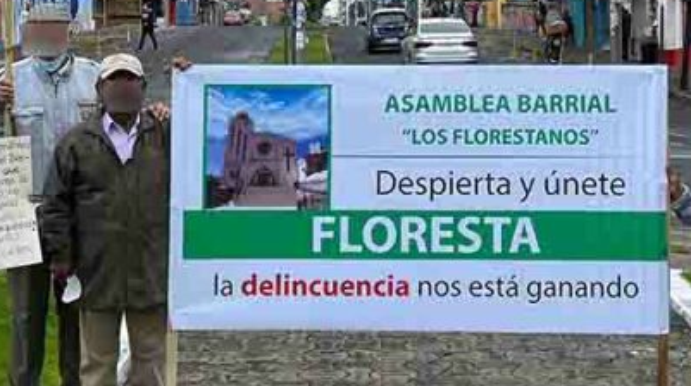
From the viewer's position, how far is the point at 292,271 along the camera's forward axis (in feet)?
22.8

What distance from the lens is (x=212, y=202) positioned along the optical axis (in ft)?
22.8

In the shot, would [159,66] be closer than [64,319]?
No

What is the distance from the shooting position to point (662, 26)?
150ft

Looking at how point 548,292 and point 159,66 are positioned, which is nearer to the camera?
point 548,292

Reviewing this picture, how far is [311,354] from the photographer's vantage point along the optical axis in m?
9.46

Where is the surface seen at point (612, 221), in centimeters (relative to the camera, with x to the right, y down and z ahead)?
(124, 13, 687)

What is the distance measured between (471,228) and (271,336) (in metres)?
3.35

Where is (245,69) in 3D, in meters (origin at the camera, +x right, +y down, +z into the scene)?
(-0.46, -0.57, 6.87)

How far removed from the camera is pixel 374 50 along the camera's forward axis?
50.8m

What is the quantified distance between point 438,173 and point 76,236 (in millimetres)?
1712

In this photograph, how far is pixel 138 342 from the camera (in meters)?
7.18

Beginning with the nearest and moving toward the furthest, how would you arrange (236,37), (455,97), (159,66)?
(455,97) → (159,66) → (236,37)

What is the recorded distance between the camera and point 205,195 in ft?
22.8

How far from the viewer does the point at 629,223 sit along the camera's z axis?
22.5 ft

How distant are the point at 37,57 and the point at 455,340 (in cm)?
370

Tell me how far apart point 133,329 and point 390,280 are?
1.27 metres

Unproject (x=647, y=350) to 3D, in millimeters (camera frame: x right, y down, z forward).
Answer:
(1934, 1014, 9479)

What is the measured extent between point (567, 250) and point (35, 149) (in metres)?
2.69

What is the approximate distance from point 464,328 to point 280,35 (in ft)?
173

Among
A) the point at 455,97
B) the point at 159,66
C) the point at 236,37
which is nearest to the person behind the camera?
the point at 455,97

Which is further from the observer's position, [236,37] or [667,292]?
[236,37]

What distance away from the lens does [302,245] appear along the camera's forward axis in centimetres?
695
